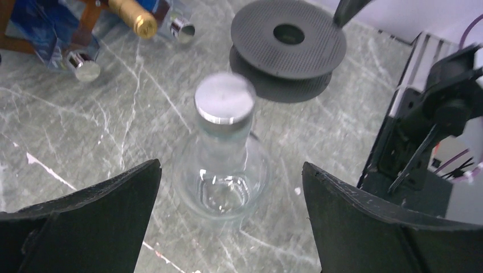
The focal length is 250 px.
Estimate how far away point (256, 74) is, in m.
0.45
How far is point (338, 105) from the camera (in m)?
0.44
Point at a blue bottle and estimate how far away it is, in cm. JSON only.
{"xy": [64, 42], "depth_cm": 33.2}
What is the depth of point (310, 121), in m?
0.42
